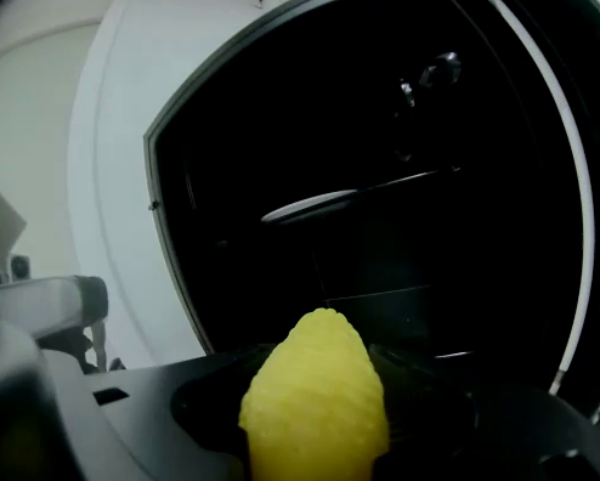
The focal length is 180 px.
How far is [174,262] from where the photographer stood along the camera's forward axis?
0.665ft

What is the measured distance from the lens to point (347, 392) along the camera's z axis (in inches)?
2.28

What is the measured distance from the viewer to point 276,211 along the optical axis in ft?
0.905

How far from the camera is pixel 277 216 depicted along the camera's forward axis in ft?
0.919

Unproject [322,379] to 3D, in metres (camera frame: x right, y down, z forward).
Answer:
(0.008, 0.056, 0.062)

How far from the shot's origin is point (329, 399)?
55mm

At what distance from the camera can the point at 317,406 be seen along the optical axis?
5.3 cm

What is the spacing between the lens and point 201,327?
20.4 centimetres

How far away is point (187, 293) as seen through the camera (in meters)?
0.203

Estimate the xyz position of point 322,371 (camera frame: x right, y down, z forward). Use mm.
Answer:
(8, 54, 65)

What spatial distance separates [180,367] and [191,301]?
0.178 m

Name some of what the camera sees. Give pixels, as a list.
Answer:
- yellow ridged corn cob (316, 416)
